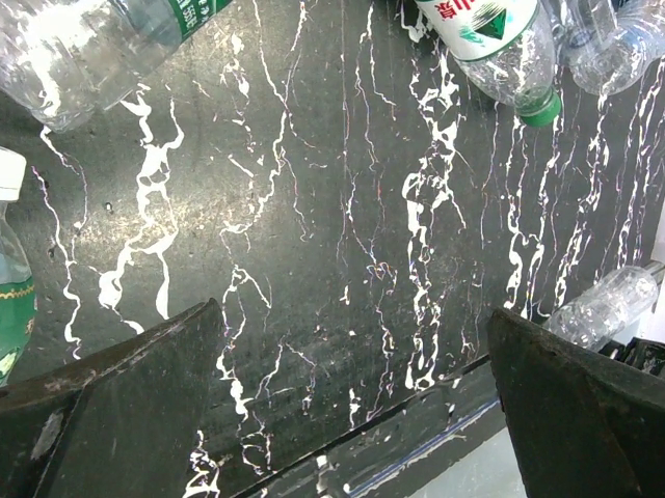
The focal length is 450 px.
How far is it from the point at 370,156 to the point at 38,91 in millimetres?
203

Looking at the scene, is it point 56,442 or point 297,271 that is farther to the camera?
point 297,271

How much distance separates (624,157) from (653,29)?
7.58 inches

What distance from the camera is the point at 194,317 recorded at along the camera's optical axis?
0.420ft

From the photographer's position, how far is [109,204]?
23.0 cm

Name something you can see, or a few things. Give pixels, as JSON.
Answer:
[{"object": "clear bottle", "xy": [606, 306]}]

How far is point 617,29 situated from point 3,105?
44.1 cm

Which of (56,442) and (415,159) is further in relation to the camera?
(415,159)

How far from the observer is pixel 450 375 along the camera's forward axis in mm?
453

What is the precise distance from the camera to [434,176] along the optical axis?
0.356m

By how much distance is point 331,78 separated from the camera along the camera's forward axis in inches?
11.03

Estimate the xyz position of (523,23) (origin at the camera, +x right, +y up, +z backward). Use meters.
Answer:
(0.119, 0.141, -0.273)

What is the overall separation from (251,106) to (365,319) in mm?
183

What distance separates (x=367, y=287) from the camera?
0.348 m

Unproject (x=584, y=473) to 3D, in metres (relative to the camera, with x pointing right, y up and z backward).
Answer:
(0.047, -0.042, -0.080)

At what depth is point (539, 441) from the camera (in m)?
0.100

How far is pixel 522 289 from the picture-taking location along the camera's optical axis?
484 millimetres

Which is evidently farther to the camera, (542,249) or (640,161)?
(640,161)
